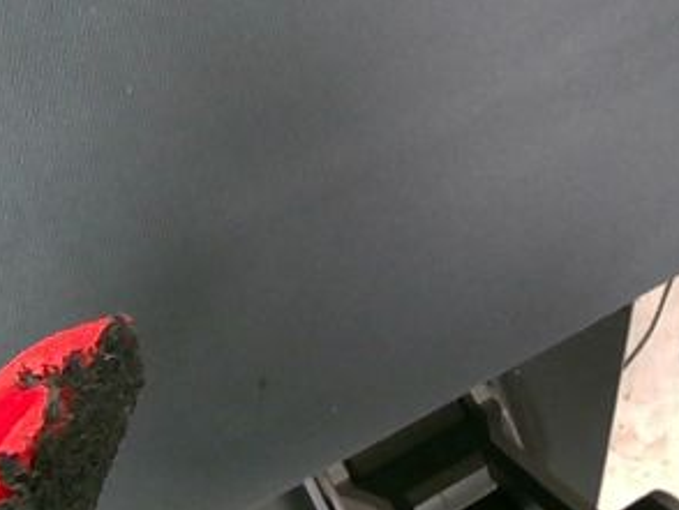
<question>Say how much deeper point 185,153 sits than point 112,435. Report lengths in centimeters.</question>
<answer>8.1 cm.</answer>
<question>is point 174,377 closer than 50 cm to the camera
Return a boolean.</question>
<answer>True</answer>
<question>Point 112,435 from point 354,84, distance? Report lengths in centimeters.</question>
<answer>10.3 cm.</answer>
